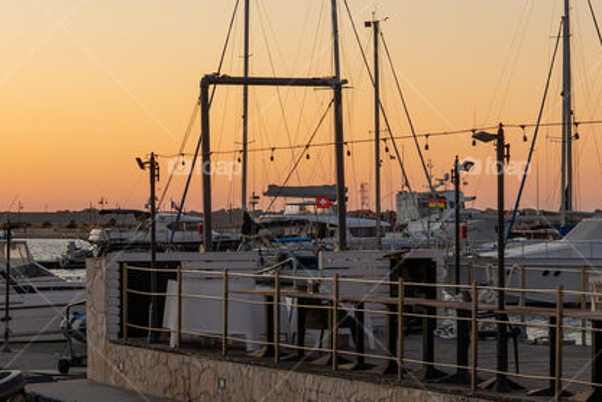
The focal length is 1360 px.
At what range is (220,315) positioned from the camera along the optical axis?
19.9m

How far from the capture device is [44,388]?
66.9 ft

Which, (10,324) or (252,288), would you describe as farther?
(10,324)

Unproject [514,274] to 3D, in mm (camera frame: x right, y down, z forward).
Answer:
(5699, 1965, 37120)

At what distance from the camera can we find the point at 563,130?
43.4 meters

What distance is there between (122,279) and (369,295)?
3.88 m

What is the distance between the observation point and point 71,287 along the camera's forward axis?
1428 inches

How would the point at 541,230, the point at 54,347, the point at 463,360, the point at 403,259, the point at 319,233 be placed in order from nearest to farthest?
the point at 463,360, the point at 403,259, the point at 54,347, the point at 541,230, the point at 319,233

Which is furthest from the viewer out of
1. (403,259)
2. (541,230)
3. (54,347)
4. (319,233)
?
(319,233)

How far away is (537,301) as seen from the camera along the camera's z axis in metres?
38.4

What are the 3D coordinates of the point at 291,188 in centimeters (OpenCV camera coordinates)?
(-43, -54, 6015)

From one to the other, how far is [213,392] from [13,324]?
1829cm

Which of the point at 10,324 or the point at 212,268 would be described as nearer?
the point at 212,268

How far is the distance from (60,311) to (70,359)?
9211 mm

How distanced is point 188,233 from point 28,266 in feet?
91.6

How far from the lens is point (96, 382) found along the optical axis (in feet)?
69.8

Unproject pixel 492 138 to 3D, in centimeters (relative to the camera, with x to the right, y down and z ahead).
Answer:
(306, -101, 2215)

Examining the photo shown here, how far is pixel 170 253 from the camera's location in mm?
21075

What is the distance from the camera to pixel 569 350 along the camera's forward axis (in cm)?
2031

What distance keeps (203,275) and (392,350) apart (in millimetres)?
3031

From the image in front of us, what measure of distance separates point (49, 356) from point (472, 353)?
18.8 meters

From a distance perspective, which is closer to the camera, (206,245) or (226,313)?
(226,313)

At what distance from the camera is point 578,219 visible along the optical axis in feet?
164
